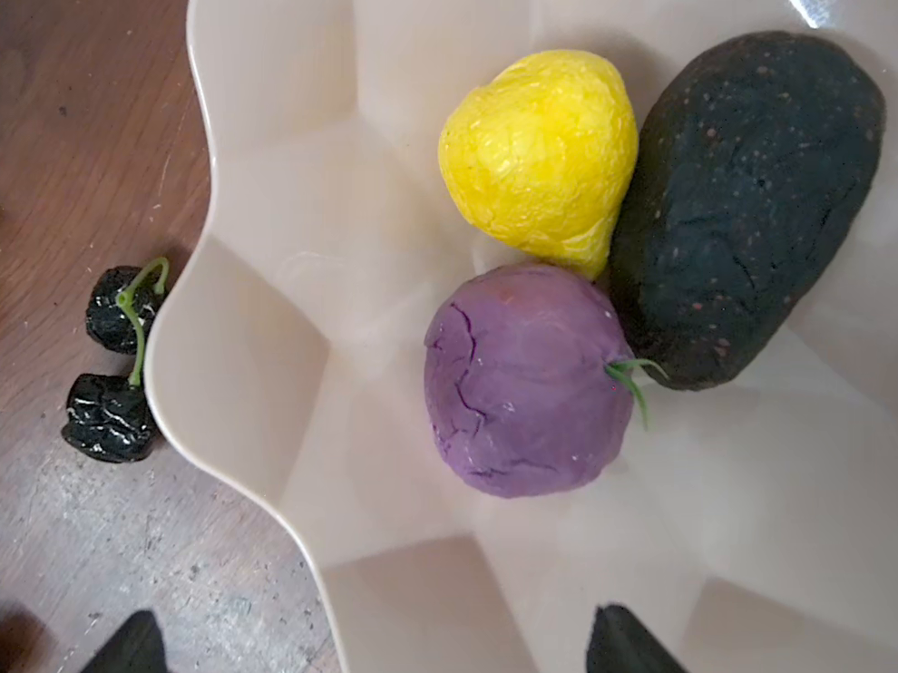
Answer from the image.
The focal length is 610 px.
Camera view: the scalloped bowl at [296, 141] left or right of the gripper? left
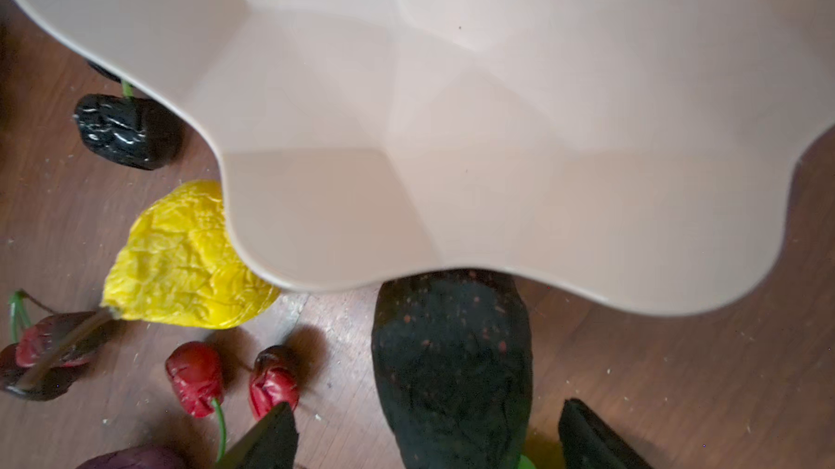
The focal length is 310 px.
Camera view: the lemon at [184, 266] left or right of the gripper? left
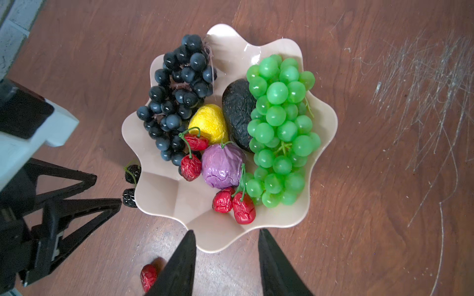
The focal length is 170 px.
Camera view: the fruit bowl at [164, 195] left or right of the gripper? left
